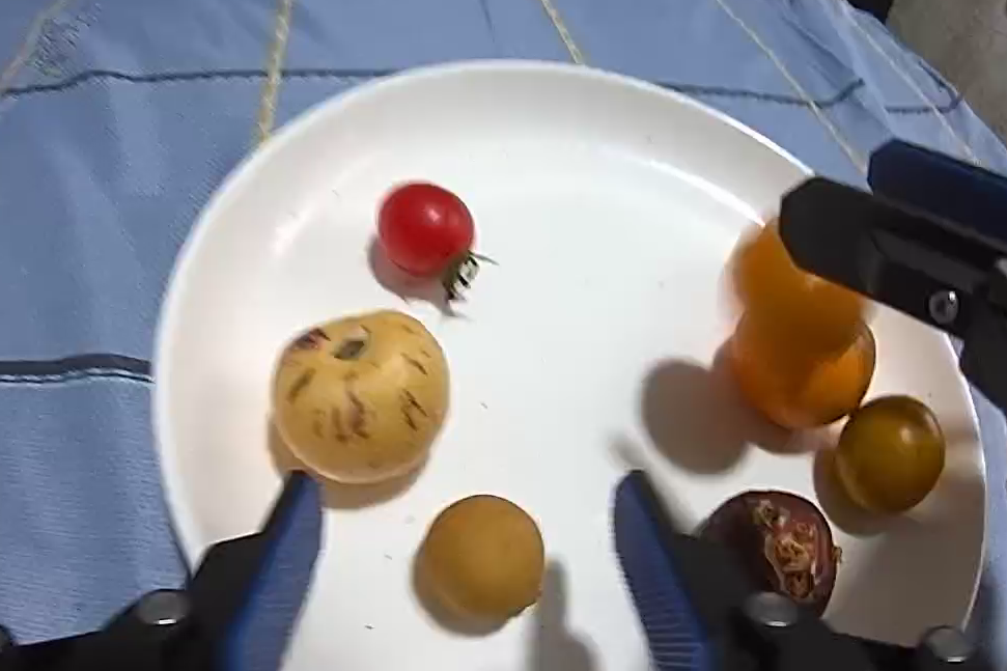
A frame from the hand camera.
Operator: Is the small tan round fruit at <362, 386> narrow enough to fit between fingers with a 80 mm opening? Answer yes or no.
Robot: Yes.
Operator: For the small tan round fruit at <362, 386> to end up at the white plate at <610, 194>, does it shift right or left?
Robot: Right.
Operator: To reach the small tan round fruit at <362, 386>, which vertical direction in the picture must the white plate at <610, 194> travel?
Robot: Down.
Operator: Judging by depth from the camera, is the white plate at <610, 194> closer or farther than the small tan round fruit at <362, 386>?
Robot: Farther.
